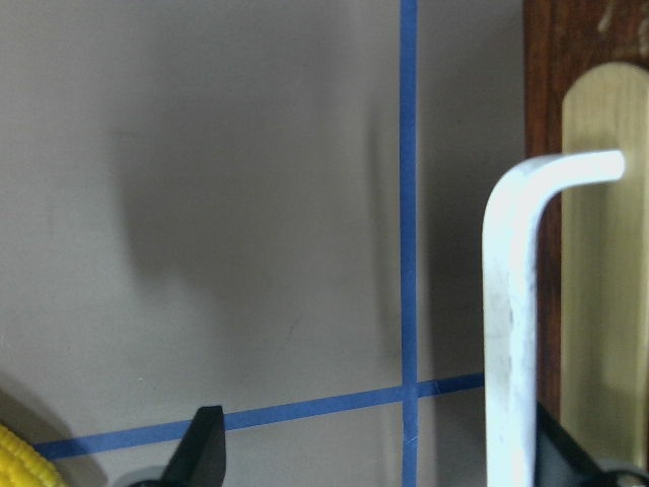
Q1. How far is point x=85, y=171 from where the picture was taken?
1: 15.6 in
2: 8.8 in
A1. 2: 8.8 in

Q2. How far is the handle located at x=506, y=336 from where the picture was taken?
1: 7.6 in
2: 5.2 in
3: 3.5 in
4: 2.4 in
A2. 2: 5.2 in

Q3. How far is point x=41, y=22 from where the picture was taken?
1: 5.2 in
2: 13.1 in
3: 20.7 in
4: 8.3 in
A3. 4: 8.3 in

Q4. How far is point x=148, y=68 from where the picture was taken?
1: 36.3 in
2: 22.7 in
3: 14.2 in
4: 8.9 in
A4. 4: 8.9 in

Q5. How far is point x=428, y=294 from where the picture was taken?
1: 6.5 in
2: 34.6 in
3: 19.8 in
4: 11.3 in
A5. 4: 11.3 in

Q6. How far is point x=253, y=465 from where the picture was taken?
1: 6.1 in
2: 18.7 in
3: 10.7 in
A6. 3: 10.7 in

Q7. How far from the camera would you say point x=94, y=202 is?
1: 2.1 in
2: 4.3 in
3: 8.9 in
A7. 3: 8.9 in

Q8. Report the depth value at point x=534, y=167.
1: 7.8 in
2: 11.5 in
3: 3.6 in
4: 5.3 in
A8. 4: 5.3 in

